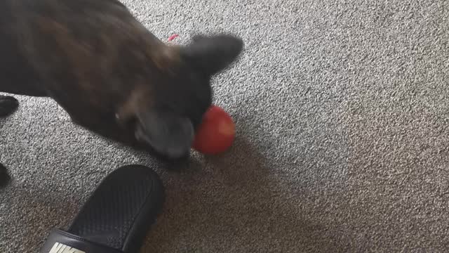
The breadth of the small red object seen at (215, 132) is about 2.8 inches.
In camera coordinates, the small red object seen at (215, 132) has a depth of 46.2 inches.
